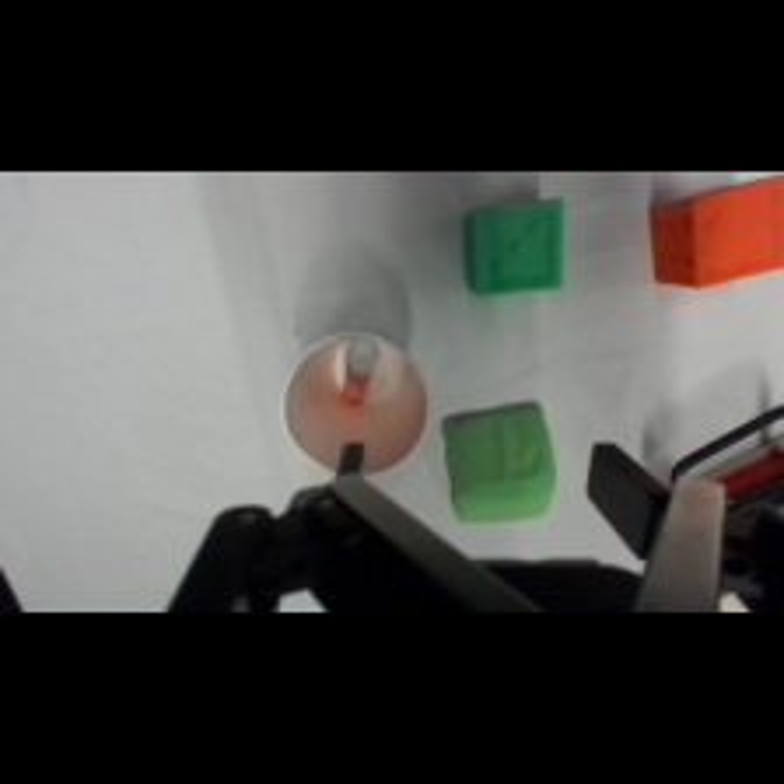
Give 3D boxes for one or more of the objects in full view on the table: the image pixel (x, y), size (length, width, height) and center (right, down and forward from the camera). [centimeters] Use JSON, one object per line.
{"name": "green plastic block", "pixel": [502, 463], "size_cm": [8.2, 8.1, 4.5], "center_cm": [8.5, 5.7, 33.9]}

